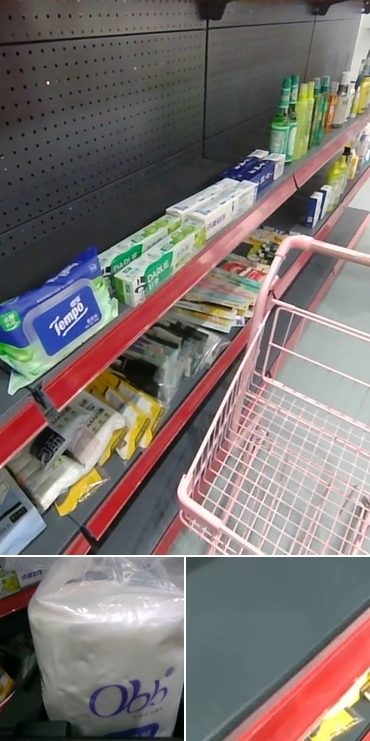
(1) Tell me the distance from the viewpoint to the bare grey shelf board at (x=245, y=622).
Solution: 29.1 cm
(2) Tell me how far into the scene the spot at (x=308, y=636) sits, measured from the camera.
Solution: 28.3 cm
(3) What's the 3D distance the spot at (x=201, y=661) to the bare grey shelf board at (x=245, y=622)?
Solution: 5.3 cm
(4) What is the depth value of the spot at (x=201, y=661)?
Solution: 26.1 cm
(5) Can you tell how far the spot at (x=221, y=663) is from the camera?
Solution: 26.1 cm
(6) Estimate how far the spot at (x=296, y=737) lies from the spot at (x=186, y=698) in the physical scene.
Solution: 8.4 cm
